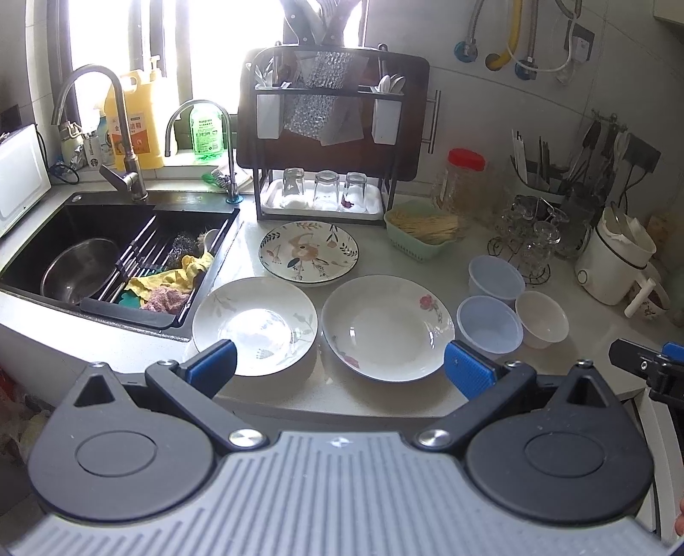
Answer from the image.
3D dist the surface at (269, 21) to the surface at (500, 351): 89 centimeters
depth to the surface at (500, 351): 42 centimeters
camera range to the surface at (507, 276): 57 centimeters
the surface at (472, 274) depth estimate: 54 centimeters
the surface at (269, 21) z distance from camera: 63 centimeters
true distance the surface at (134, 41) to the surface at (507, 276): 119 centimeters
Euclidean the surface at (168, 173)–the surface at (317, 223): 52 centimeters
